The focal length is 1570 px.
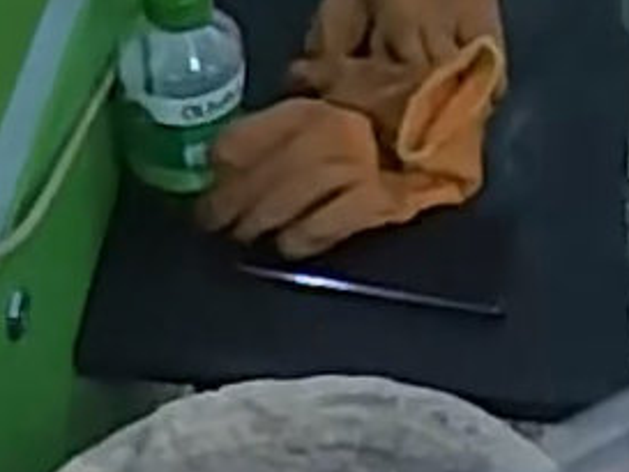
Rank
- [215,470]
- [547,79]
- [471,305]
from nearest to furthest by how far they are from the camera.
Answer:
[215,470]
[471,305]
[547,79]

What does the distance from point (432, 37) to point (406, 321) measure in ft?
0.700

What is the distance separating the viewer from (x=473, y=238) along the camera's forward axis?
903mm

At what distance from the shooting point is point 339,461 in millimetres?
640

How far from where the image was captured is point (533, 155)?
0.958 m

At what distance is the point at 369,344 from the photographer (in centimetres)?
87.0

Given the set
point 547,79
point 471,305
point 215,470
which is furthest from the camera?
point 547,79

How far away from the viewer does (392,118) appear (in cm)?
94.8

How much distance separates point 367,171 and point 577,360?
0.529ft

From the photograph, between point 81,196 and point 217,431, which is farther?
point 81,196

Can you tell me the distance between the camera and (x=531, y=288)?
86.8 centimetres

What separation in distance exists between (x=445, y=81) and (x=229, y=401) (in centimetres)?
32.1

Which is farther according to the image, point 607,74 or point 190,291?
point 607,74

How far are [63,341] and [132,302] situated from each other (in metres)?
0.070

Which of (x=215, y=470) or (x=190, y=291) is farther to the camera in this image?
(x=190, y=291)

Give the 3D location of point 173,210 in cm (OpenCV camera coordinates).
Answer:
(-8.3, -1.5, 92.2)

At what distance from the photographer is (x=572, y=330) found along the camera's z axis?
85.6 centimetres

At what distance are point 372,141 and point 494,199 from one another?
0.259 feet

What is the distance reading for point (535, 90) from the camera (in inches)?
39.66

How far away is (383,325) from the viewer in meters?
0.875

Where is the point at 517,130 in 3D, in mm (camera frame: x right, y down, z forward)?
(124, -65, 980)

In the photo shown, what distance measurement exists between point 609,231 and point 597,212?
0.048 feet

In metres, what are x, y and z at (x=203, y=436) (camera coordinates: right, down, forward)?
(-0.046, 0.084, 0.658)
